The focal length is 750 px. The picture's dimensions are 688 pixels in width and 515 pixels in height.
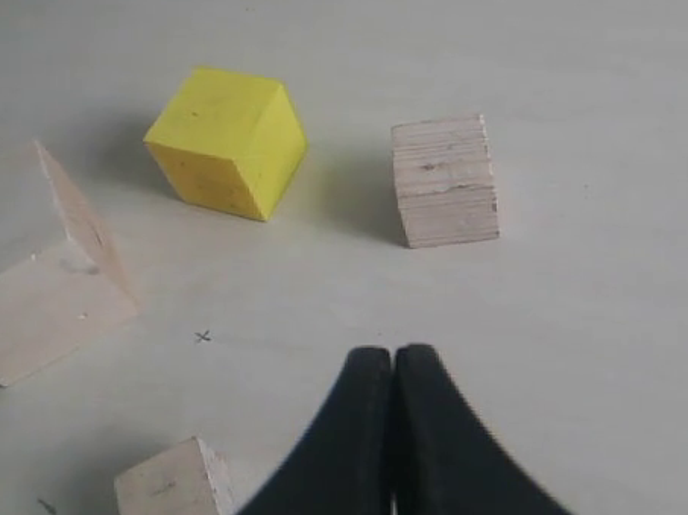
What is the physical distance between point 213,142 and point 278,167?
0.05 meters

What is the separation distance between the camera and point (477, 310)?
0.39 m

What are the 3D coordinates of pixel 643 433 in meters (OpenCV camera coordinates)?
(0.133, 0.078, 0.337)

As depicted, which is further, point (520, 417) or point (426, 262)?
point (426, 262)

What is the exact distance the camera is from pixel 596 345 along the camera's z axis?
1.187 feet

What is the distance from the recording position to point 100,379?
0.41 m

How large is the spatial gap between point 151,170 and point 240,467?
20.8 cm

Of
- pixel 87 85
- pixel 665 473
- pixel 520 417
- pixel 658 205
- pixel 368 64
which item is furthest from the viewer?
pixel 87 85

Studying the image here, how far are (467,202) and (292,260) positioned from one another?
10.8 cm

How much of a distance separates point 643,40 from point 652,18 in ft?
0.07

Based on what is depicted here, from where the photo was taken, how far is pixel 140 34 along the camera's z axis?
0.56 meters

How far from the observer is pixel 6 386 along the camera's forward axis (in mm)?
425

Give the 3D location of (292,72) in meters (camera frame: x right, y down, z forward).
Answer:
(-0.036, -0.127, 0.508)

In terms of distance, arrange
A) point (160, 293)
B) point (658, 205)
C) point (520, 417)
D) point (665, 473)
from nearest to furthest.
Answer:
1. point (665, 473)
2. point (520, 417)
3. point (658, 205)
4. point (160, 293)

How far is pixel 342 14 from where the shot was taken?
0.53 meters

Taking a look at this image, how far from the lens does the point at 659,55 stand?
447mm

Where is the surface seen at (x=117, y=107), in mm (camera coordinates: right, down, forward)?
(-157, -105, 526)

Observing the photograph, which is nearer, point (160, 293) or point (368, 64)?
point (160, 293)

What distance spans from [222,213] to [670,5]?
31.6 cm

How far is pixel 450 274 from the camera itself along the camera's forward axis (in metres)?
0.40

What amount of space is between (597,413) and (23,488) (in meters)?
0.28

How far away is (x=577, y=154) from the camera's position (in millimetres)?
422
